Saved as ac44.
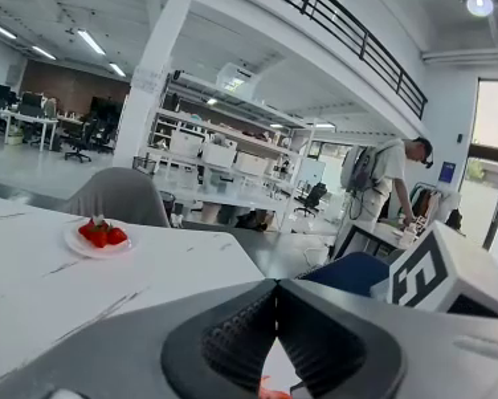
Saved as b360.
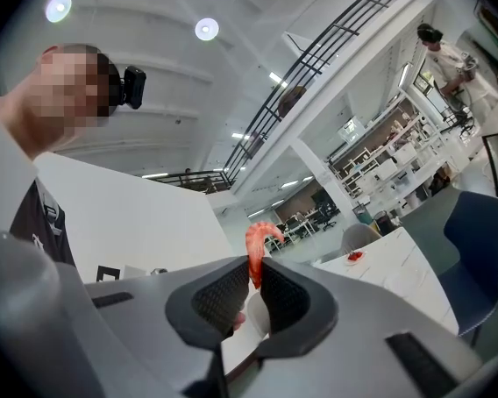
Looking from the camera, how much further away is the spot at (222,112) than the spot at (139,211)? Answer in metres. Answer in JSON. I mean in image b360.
{"value_m": 3.25}
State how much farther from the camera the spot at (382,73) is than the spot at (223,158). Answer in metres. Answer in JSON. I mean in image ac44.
{"value_m": 0.62}
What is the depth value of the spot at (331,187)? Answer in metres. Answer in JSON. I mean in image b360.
{"value_m": 2.14}
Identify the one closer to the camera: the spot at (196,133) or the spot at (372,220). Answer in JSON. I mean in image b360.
{"value": "spot at (372,220)"}
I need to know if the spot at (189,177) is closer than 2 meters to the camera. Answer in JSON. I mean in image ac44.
{"value": false}
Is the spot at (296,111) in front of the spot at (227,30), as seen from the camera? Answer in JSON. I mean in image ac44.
{"value": false}
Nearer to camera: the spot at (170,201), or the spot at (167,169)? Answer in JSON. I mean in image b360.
{"value": "spot at (170,201)"}
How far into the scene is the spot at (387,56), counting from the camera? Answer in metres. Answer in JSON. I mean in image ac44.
{"value_m": 2.67}
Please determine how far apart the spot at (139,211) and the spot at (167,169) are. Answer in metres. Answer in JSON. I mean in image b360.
{"value_m": 5.69}
